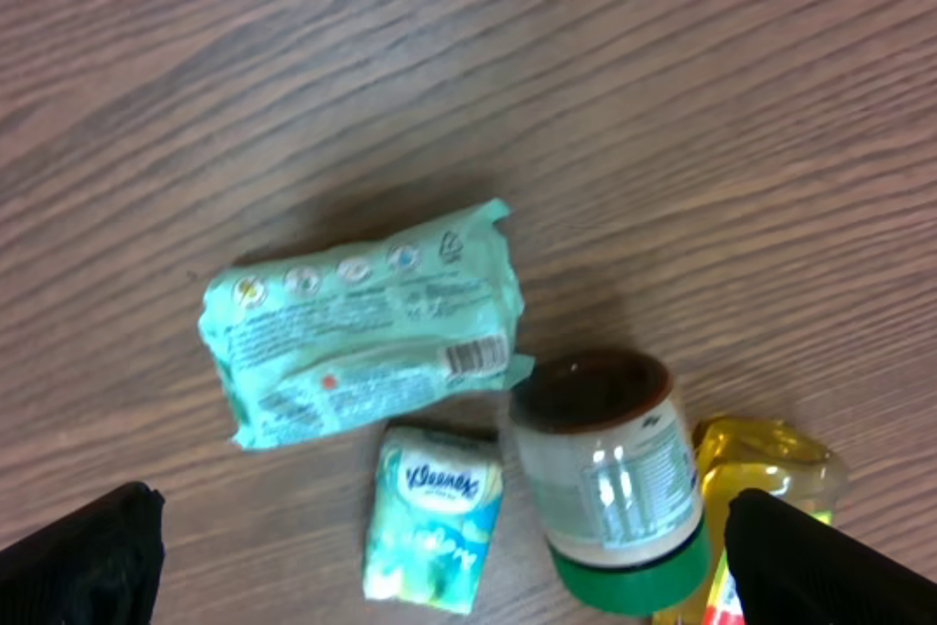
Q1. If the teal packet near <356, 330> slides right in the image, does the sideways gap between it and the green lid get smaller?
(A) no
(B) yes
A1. B

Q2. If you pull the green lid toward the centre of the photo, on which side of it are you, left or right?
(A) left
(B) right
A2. A

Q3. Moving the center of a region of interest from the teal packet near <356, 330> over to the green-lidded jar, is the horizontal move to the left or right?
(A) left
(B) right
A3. B

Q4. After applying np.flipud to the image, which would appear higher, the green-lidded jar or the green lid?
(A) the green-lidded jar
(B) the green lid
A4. B

